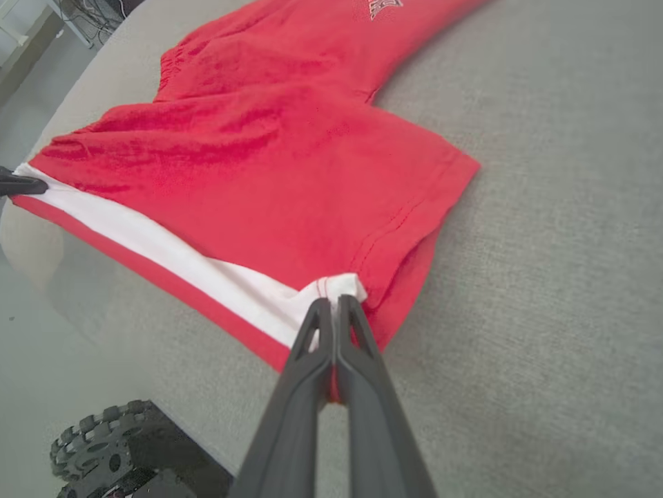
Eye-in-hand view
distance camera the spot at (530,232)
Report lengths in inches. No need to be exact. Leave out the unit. 6
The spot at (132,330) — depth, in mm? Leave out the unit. 234
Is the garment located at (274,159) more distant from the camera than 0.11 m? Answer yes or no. yes
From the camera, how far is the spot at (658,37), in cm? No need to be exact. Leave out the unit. 16
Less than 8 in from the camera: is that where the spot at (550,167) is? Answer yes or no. yes
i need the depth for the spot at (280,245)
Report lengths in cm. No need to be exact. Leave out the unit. 17
